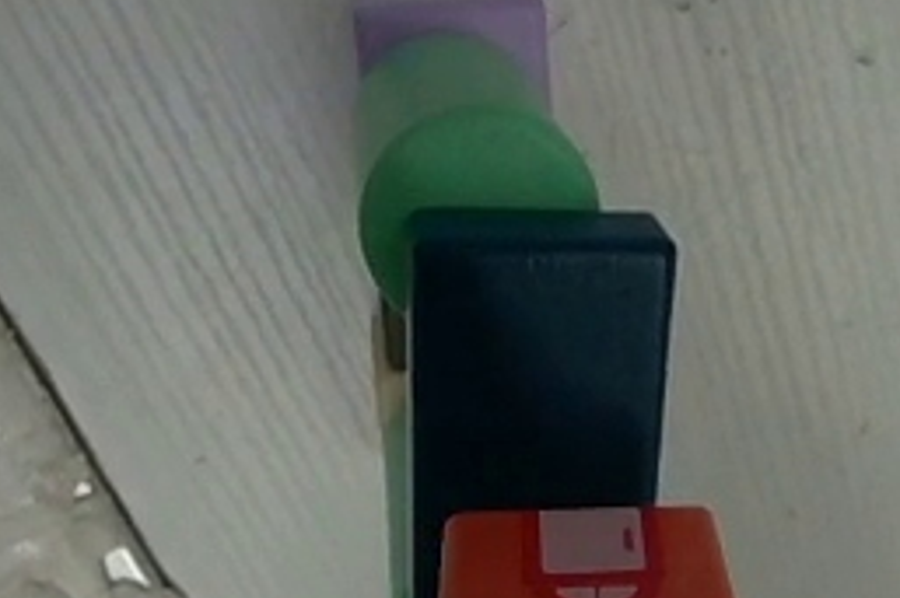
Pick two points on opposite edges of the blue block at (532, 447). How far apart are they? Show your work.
True size ≈ 3.0 cm
Opposite edges: (411, 447), (660, 447)
Size in the image = 660 - 411 = 249 px
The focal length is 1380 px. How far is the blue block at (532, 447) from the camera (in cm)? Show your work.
Depth = focal length × true size / size in the image = 1380 × 3.0 / 249 = 16.6 cm
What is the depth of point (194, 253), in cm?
24.6
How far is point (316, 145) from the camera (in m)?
0.241
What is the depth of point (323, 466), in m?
0.269
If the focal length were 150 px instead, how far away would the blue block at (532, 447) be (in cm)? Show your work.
Depth = focal length × true size / size in the image = 150 × 3.0 / 249 = 1.8 cm
